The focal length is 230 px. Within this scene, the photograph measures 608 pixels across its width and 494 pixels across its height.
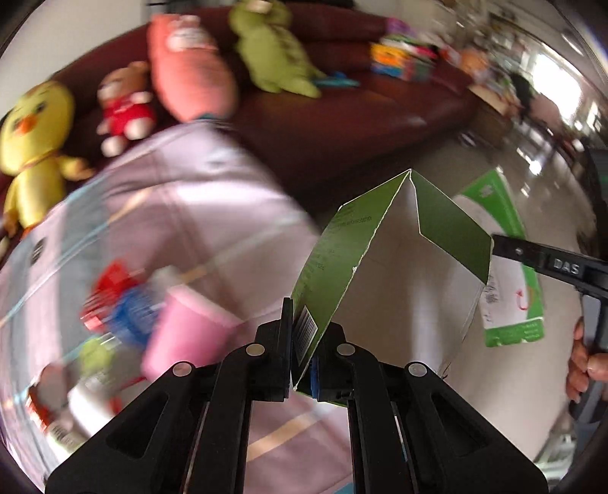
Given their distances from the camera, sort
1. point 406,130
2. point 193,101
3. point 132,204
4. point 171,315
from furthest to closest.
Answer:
point 406,130, point 193,101, point 132,204, point 171,315

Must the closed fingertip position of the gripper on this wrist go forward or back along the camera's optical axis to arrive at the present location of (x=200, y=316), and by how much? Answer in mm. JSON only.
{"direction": "forward", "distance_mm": 40}

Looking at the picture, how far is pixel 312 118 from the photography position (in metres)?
0.610

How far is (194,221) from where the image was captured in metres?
0.307

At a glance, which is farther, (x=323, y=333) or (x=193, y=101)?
(x=193, y=101)

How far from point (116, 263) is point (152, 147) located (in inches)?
12.69

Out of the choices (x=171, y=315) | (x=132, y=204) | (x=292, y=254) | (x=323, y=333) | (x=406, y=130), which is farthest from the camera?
(x=406, y=130)

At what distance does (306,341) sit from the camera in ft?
0.275

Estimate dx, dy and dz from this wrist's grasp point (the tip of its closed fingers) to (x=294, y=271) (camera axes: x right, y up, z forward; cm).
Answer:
(-0.2, 0.8, 12.9)

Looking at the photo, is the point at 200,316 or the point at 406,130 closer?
the point at 200,316

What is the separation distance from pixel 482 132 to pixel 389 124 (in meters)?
1.285

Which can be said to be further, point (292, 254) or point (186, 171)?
point (186, 171)

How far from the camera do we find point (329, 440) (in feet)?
0.527

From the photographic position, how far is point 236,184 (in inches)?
12.48

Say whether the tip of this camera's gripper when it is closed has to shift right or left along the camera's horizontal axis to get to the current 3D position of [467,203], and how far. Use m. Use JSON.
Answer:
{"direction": "right", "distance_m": 0.167}

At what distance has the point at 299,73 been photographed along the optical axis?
0.633 metres

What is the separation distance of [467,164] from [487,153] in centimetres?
51.4

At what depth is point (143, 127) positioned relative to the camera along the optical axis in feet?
1.695

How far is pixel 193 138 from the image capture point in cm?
39.1

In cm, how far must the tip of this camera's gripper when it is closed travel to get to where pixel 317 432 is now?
14.3

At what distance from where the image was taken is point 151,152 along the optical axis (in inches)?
15.84

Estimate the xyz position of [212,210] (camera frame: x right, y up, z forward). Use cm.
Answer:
(-12.0, 5.3, 31.5)

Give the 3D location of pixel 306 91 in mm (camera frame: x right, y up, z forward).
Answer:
(33, 511, 643)

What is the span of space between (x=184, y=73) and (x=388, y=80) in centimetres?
102.9

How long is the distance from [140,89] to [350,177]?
79.4 cm

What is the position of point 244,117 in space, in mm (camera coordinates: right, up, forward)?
(-161, 401, 631)

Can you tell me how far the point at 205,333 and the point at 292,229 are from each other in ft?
0.541
